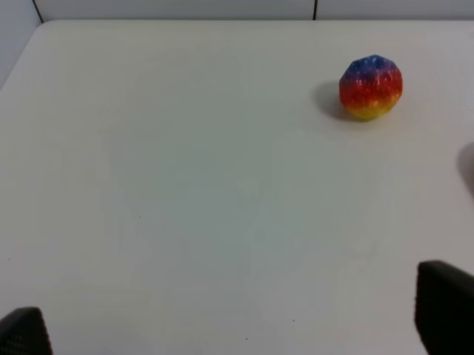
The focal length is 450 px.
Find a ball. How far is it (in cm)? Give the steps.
Pixel: (370, 88)
Endpoints: (352, 114), (389, 60)
Apparent size = √((389 − 352)² + (114 − 60)²) = 65 px
Physical size ≈ 7.3 cm
Depth = focal length × physical size ÷ apparent size = 450 × 7.3 ÷ 65 = 50.5 cm
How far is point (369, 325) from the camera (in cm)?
37.8
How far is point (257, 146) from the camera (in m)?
0.522
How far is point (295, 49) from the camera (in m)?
0.649
